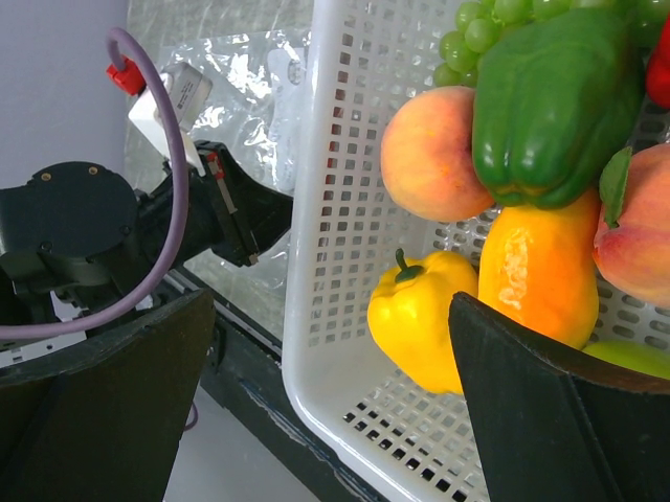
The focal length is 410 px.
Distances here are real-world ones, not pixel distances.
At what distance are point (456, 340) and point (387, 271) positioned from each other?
164 mm

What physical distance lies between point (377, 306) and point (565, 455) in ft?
0.66

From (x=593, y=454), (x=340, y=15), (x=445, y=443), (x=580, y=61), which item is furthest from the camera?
(x=445, y=443)

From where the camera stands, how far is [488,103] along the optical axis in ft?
0.65

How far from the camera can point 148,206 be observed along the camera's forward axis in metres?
0.27

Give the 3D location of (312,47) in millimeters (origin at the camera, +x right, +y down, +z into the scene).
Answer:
(-18, -118, 239)

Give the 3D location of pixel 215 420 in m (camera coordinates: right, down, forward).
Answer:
(-0.181, 0.243, 0.578)

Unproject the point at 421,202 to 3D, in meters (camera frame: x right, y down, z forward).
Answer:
(0.046, -0.027, 0.239)

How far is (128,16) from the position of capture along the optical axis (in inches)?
25.30

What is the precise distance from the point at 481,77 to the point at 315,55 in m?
0.10

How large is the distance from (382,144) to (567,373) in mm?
199

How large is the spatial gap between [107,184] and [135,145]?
0.52 meters

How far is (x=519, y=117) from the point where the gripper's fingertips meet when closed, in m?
0.12

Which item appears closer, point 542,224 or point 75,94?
point 542,224

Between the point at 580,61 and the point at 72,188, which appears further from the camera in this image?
the point at 72,188

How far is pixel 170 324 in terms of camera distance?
11.4 centimetres

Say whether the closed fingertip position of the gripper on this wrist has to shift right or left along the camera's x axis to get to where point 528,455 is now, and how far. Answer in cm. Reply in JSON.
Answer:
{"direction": "right", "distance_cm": 4.4}

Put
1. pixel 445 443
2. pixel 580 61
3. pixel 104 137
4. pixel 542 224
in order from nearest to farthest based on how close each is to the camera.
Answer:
pixel 580 61 < pixel 542 224 < pixel 445 443 < pixel 104 137

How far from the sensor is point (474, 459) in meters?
0.24

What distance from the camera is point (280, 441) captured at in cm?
47.9

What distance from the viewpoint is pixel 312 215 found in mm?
263

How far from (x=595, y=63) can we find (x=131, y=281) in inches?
10.72

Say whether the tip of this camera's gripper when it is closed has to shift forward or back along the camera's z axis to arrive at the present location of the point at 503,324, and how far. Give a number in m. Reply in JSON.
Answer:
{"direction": "back", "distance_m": 0.042}

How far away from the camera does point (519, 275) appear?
0.718 ft

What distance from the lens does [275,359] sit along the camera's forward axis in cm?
47.6

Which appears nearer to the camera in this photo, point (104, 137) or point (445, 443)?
point (445, 443)

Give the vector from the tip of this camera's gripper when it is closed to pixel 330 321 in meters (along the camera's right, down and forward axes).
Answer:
(-0.004, 0.033, 0.145)
